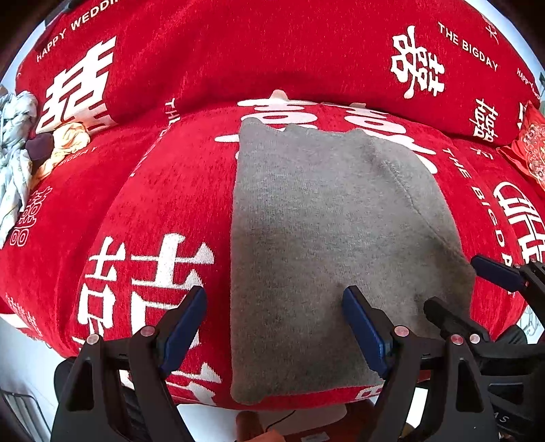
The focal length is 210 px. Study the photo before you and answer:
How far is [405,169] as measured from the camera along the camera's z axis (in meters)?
0.182

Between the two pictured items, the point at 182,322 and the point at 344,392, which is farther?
the point at 344,392

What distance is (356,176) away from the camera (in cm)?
17.9

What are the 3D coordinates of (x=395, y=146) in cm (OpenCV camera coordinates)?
(14.7, -10.4, 20.8)

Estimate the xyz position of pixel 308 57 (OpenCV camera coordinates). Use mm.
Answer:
(67, -339, 300)

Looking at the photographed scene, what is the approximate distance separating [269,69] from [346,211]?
1.157 ft

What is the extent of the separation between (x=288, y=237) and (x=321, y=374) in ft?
0.289

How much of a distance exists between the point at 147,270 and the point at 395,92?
554mm

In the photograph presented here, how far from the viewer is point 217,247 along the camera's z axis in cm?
18.7

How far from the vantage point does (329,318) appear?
0.363 feet

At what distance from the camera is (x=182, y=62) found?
29.9cm

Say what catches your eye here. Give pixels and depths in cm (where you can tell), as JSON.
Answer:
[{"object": "red sofa seat", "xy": [143, 204], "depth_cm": 22.7}, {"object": "small red cushion", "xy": [531, 146]}, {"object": "grey knit garment", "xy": [324, 221], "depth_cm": 14.6}, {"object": "red backrest", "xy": [273, 51], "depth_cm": 29.2}]

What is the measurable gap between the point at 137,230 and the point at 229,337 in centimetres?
15.8

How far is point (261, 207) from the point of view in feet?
0.479

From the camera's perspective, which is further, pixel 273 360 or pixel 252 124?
pixel 252 124

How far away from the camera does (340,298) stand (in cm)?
11.8

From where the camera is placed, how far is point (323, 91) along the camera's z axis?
1.180 feet

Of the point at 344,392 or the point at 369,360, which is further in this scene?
the point at 344,392
